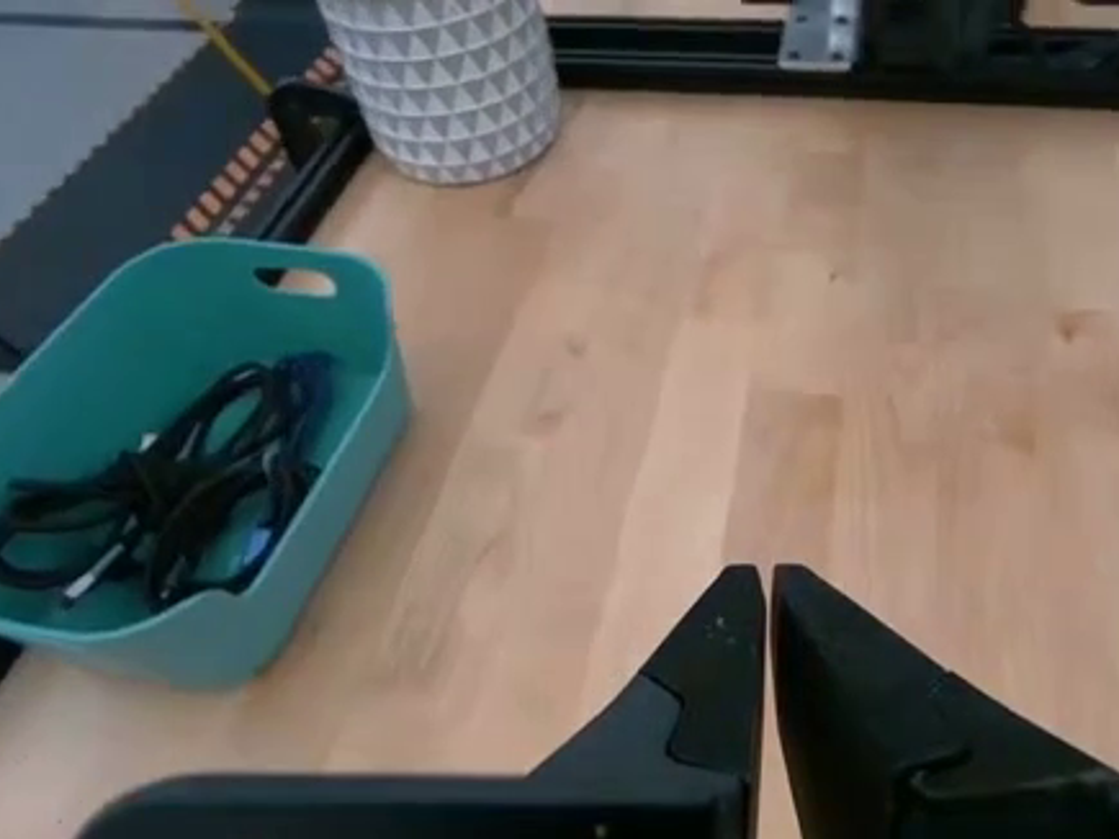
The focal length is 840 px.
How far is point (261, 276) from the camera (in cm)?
42.2
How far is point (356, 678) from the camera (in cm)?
34.6
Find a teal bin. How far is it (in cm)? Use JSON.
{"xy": [183, 317], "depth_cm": 41.8}
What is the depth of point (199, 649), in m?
0.309
